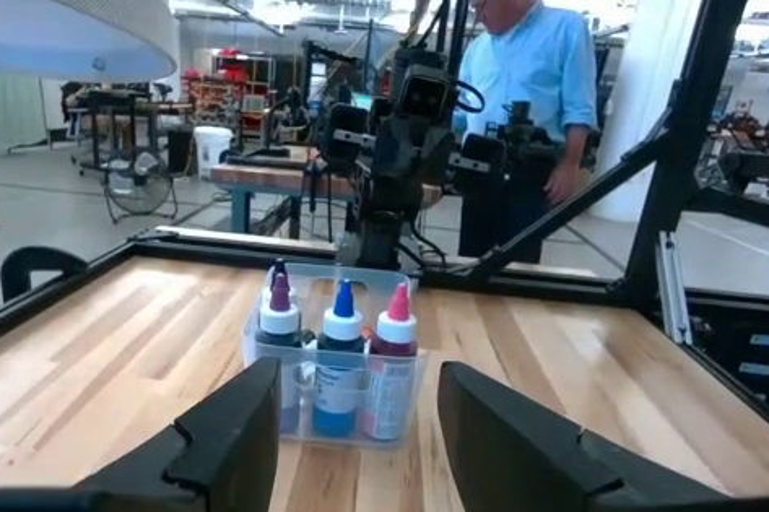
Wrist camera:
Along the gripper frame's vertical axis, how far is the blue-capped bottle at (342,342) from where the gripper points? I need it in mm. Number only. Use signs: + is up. -98
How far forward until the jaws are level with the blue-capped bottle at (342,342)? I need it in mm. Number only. 233
